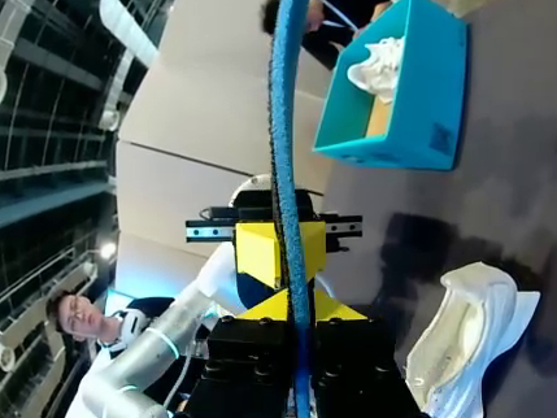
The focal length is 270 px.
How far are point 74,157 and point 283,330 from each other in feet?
21.128

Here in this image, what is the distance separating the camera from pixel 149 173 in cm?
163.5

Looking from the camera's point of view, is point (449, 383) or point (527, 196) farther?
point (527, 196)

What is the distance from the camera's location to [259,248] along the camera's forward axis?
0.408 feet

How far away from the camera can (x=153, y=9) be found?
14.048 feet

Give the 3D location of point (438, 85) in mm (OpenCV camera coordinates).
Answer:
(250, -194, 345)

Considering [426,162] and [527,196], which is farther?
[426,162]

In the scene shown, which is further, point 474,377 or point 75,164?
point 75,164

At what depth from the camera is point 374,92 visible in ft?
1.909

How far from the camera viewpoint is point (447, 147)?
36.4cm

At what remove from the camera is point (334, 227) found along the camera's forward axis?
0.687 ft

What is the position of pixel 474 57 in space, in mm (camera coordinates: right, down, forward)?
(338, -261, 330)

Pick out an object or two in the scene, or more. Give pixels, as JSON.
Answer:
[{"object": "insole", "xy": [287, 66]}]

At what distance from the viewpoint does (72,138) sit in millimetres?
4323

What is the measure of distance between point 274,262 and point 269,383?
2.13 inches

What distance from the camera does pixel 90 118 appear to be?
460.8 cm

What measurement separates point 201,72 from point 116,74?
4487 millimetres

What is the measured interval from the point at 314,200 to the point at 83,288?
21.217ft
